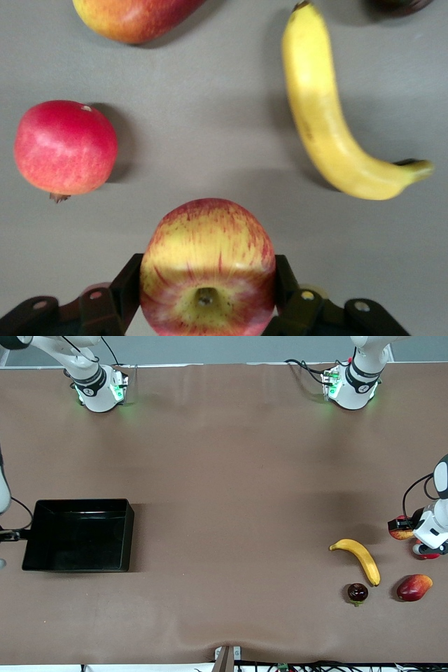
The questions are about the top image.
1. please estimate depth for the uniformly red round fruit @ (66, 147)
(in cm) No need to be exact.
20 cm from the camera.
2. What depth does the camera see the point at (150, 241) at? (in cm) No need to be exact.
Roughly 14 cm.
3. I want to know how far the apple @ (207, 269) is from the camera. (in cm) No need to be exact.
Depth: 12 cm.
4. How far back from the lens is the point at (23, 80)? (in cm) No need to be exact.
Its depth is about 25 cm.
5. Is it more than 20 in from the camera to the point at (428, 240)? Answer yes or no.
No
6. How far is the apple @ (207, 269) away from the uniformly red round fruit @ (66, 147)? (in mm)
approx 147 mm
